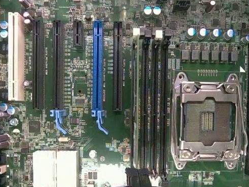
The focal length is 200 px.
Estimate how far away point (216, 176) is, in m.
0.217
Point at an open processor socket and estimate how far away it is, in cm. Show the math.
Position in the image: (207, 118)
Opposite edges: (208, 160), (209, 82)
Span in pixels = √((209 − 208)² + (160 − 82)²) = 78 px
Physical span ≈ 8.3 cm
Depth = focal length × physical span ÷ span in pixels = 200 × 8.3 ÷ 78 = 21.3 cm
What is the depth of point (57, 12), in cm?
20.8
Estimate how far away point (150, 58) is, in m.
0.210
